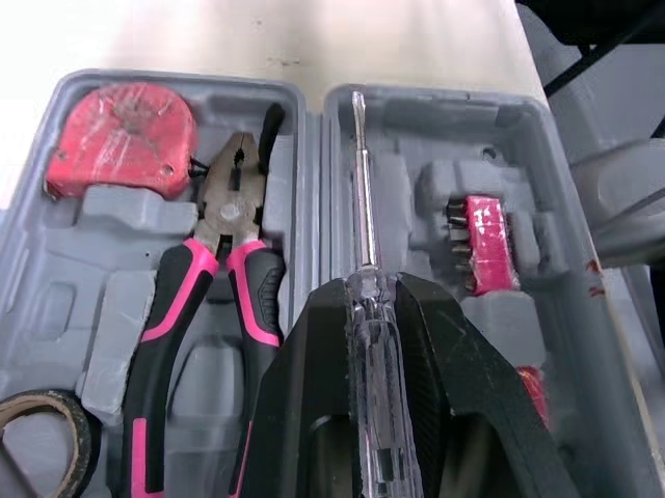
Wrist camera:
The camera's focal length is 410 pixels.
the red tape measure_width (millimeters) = 60
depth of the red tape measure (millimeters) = 179
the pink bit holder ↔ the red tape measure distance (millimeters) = 167
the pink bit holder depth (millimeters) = 174
